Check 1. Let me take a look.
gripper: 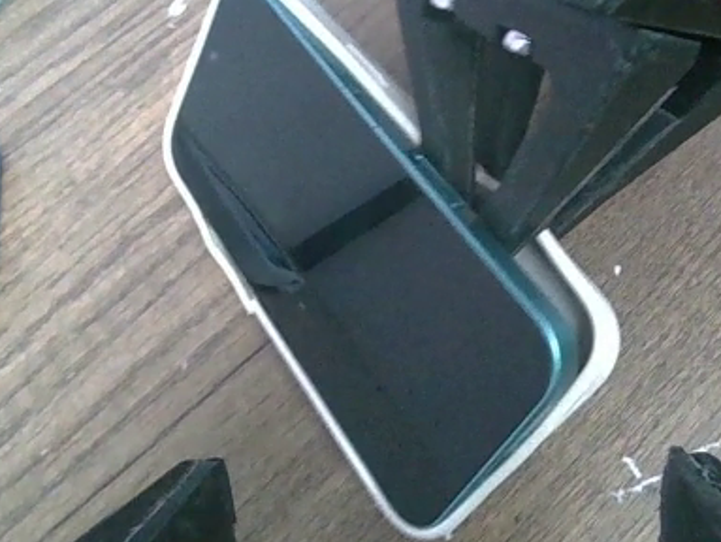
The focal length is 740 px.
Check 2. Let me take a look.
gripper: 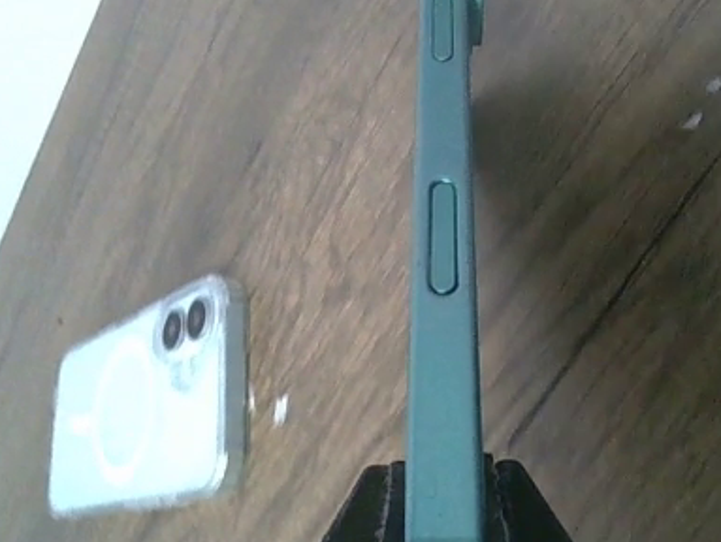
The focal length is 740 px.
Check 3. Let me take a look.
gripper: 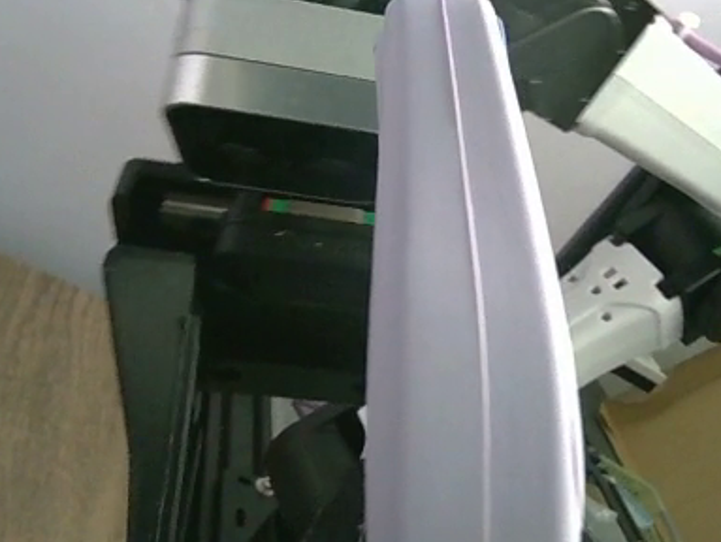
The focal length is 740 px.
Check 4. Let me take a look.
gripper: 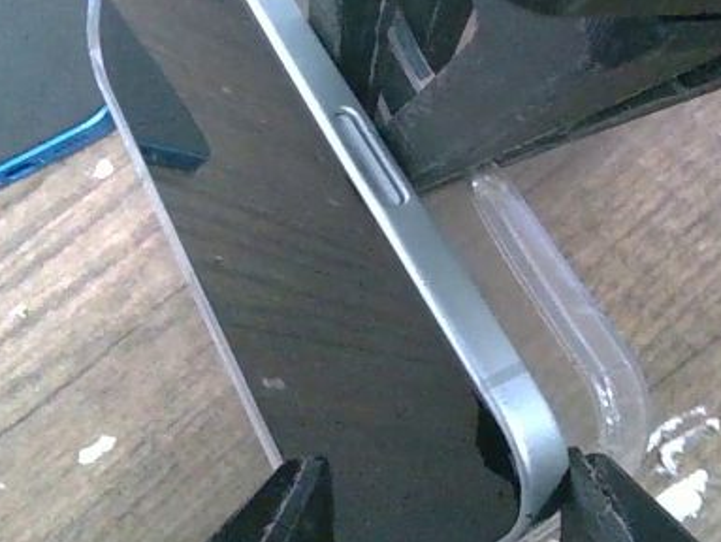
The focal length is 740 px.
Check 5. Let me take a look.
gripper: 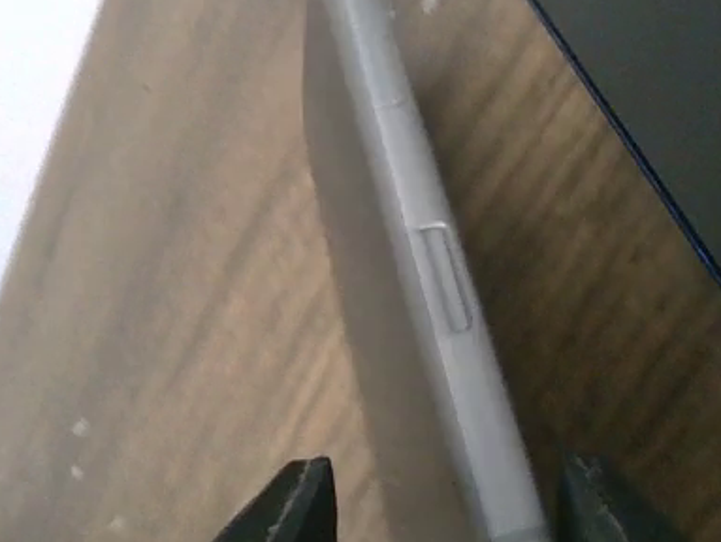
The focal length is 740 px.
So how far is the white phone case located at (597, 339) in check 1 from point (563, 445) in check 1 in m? 0.052 meters.
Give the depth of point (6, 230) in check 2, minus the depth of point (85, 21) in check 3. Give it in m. -0.078 meters.
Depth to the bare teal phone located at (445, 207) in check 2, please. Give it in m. 0.097 meters.
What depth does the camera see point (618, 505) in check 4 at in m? 0.073 meters.
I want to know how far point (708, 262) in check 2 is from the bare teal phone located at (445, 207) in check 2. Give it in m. 0.067 meters.
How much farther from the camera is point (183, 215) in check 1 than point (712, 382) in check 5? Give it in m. 0.140 meters.
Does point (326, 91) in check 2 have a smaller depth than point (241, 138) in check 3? No.
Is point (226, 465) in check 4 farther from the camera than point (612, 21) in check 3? No.
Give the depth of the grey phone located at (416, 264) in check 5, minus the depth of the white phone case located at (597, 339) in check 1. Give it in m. -0.046 meters.
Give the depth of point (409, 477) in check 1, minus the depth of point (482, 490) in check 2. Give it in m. 0.096 meters.
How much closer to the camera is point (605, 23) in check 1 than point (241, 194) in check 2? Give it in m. 0.170 meters.
